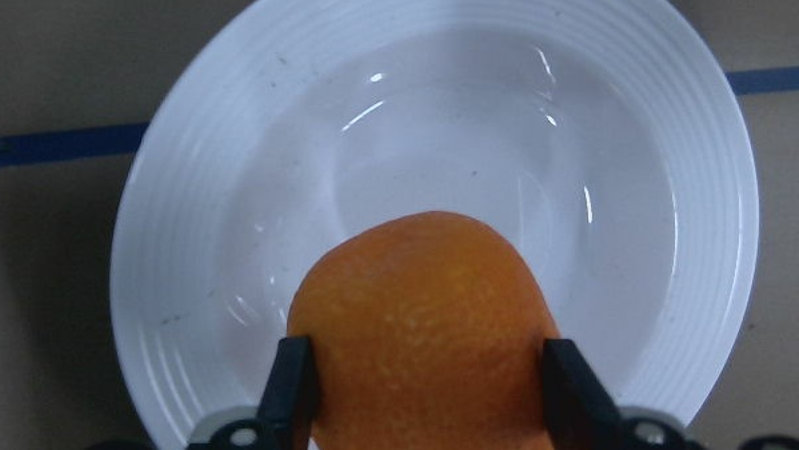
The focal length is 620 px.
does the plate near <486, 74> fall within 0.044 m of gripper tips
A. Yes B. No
B
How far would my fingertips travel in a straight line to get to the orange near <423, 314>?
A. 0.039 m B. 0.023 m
B
